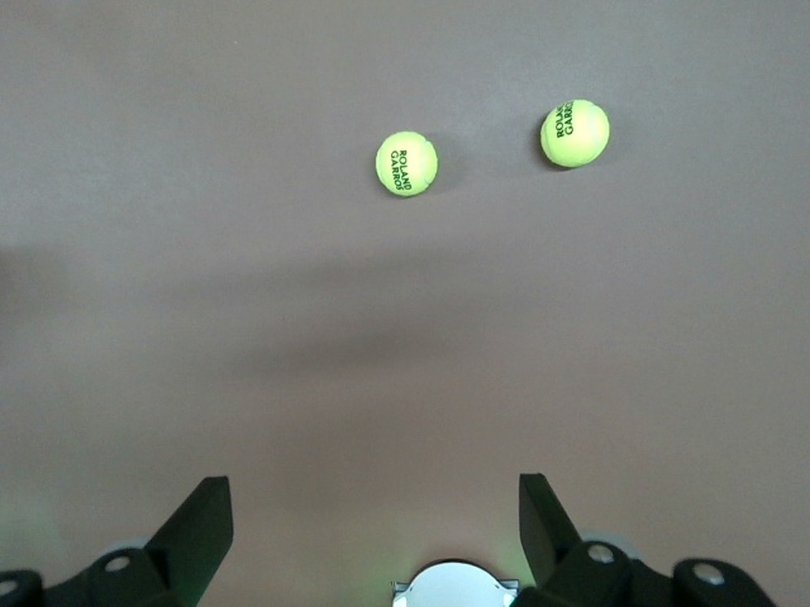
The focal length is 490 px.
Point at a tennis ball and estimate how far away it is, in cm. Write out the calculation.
Position in the image: (575, 133)
Edges: (542, 144), (608, 122)
Size in the image = sqrt((608 - 542)^2 + (144 - 122)^2) = 70 px
True size ≈ 6.7 cm
Depth = focal length * true size / size in the image = 490 * 6.7 / 70 = 46.9 cm
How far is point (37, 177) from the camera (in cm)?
61.4
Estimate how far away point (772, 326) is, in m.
0.580
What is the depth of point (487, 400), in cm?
63.8
